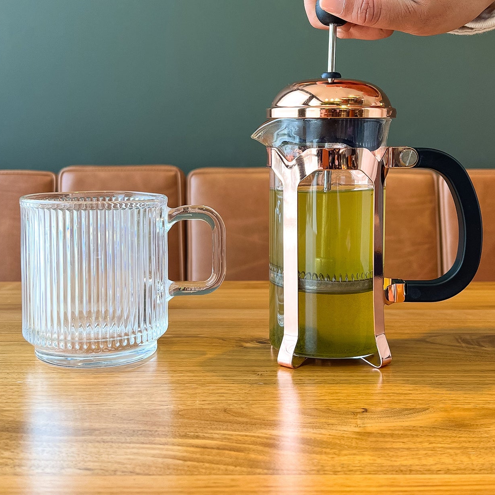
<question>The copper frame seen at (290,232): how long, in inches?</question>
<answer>5.5 in</answer>
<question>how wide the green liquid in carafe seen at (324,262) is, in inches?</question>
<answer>2.5 in</answer>
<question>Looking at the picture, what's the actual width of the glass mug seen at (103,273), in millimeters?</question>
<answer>121 mm</answer>
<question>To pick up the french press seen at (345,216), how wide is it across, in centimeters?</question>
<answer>13.0 cm</answer>
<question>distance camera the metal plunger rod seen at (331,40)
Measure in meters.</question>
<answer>0.598 m</answer>
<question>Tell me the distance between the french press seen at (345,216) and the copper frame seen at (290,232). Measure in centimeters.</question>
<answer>3.6 cm</answer>
